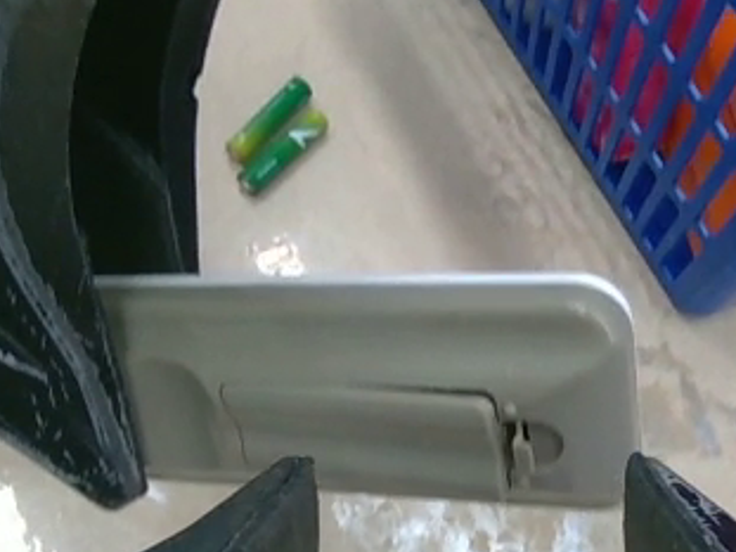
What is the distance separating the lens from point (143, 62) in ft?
0.600

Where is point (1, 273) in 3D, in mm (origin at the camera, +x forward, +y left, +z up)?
(171, 63, 0)

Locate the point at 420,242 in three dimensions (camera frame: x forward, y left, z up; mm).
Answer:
(370, -21, 13)

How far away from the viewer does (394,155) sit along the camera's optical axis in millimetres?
388

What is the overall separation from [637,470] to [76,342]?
4.04 inches

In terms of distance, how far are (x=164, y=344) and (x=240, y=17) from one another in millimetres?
263

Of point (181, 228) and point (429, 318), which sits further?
point (181, 228)

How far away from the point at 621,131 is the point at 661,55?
0.175ft

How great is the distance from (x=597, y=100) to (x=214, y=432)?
218mm

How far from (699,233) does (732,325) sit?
0.203 ft

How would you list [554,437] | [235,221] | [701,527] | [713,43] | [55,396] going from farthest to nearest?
[235,221] > [713,43] > [55,396] > [554,437] > [701,527]

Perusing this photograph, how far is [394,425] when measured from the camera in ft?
0.562

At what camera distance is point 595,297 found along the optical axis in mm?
155

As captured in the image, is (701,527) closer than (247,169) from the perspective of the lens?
Yes

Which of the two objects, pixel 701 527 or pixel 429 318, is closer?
pixel 701 527

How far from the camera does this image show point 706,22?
0.850 feet

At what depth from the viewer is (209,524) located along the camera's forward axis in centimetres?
11.2

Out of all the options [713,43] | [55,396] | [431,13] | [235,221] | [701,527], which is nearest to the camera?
[701,527]

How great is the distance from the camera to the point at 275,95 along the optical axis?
387 mm

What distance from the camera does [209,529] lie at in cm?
11.0

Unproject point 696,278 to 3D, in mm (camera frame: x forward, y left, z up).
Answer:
(326, -118, 0)

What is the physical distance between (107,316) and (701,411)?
0.777 feet

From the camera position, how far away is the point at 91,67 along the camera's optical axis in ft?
0.612
